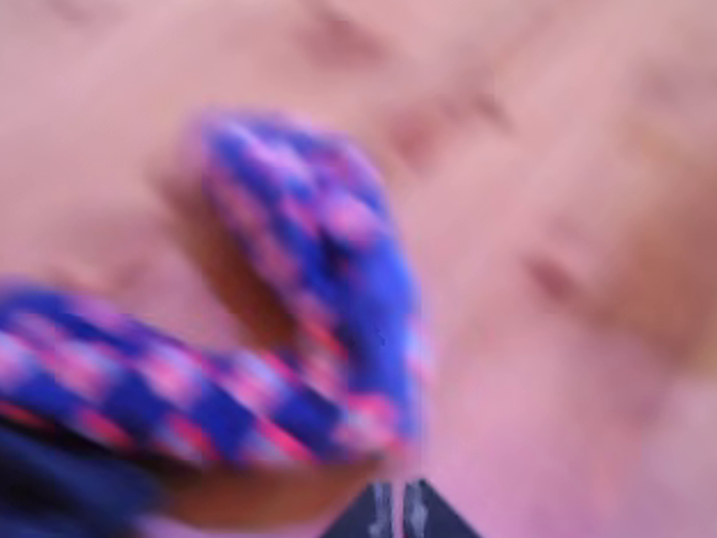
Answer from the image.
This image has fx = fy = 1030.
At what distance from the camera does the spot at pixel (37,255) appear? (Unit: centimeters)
Depth: 33.6 centimeters.
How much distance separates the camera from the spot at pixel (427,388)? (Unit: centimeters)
Maybe 32.8 centimeters.
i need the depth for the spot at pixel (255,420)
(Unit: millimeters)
I'd estimate 286 millimeters.
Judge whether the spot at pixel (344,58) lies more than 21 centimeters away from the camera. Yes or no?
Yes
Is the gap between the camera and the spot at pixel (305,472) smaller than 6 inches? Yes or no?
No
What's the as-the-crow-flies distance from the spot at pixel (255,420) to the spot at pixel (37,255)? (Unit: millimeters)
Somewhere around 101 millimeters.
